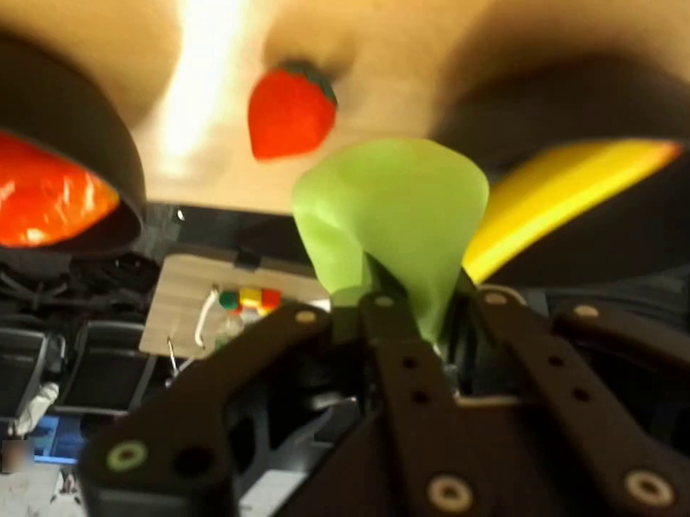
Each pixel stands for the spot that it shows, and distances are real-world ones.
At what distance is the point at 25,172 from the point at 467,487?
0.911 ft

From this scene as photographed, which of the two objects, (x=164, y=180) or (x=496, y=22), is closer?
(x=496, y=22)

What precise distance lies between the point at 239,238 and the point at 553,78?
95.0 cm

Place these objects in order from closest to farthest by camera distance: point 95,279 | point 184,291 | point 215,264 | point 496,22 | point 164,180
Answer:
point 496,22 → point 164,180 → point 215,264 → point 184,291 → point 95,279

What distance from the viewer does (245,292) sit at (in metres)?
1.154

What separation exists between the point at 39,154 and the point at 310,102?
0.475ft

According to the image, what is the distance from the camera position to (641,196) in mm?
288

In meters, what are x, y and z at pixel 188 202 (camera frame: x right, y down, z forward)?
(-0.120, -0.043, 0.398)

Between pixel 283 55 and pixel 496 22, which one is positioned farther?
pixel 283 55

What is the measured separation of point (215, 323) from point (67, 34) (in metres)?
1.269

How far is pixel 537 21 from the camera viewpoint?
220 mm

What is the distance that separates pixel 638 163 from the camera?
23.6 centimetres

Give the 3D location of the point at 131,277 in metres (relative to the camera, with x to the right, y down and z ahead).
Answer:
(-1.379, 0.123, 3.325)

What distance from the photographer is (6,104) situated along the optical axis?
20.9cm

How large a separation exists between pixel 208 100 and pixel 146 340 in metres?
1.696

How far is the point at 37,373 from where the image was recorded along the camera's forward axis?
3717 millimetres

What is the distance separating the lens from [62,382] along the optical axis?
12.174 feet

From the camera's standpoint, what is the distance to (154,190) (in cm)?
38.6

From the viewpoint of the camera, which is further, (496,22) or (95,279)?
(95,279)

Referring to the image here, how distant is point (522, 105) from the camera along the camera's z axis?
20.3 centimetres

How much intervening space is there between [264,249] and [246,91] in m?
0.810

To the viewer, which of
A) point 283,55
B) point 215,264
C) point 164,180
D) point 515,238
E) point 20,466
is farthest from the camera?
point 20,466

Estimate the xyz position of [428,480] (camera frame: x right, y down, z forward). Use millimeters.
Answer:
(11, 30, 70)
